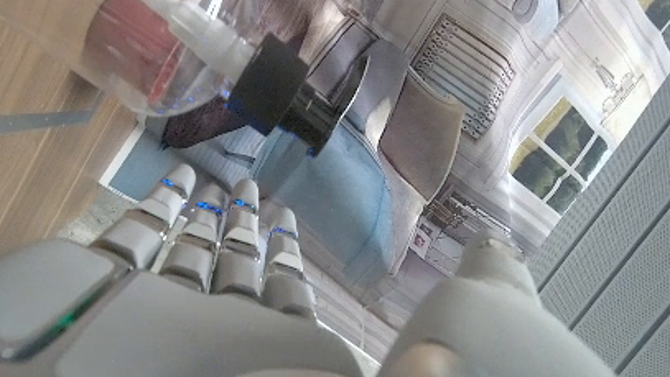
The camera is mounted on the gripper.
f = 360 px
How far is the point at (218, 7) from me, looking through this camera (inches)? Answer: 4.8
I want to know how far the point at (570, 35) is from the point at (576, 96). Measure in inches. Answer: 4.4
How far away from the viewer does the point at (634, 236) sit (inches)? Answer: 56.6
What's the distance to the point at (325, 282) from the camera position (inches)? Answer: 30.6
which one is more distant the point at (570, 35) or the point at (641, 124) Answer: point at (641, 124)
